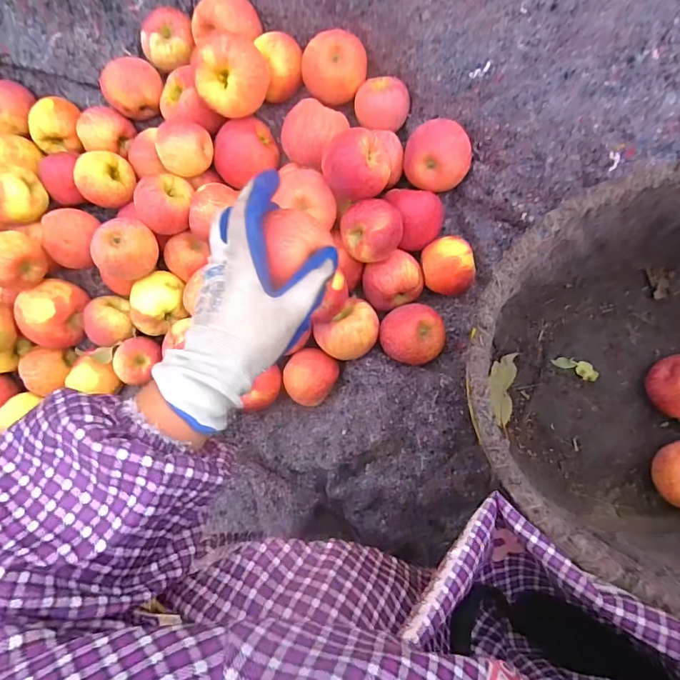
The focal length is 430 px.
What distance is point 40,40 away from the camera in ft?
1.867

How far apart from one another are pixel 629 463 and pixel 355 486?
1.062ft

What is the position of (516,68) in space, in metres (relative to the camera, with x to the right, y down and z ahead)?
(0.189, -0.291, 0.465)

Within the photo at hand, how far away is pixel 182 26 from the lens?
0.557m

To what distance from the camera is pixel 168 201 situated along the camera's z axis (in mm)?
520

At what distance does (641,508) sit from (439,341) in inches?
11.47

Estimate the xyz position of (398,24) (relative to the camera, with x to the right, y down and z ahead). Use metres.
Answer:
(0.067, -0.361, 0.497)

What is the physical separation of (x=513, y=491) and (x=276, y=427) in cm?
30.6

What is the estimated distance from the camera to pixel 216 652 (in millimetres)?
177

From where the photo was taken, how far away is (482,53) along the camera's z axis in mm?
471

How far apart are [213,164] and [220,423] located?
416mm

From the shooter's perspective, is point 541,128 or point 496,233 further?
point 496,233

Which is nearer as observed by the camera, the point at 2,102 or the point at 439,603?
the point at 439,603

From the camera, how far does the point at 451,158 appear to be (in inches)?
19.59

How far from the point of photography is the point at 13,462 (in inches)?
9.76

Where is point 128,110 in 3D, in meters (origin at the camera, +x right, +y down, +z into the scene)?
(-0.274, -0.297, 0.561)

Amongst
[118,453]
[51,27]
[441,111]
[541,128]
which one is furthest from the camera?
[51,27]

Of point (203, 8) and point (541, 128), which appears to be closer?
point (541, 128)

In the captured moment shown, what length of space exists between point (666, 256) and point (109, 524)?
0.585 metres

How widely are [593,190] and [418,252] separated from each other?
0.202m

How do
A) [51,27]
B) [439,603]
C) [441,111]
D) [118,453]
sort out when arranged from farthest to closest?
[51,27] → [441,111] → [439,603] → [118,453]

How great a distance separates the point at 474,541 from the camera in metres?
0.315

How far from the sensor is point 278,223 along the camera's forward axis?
12.31 inches
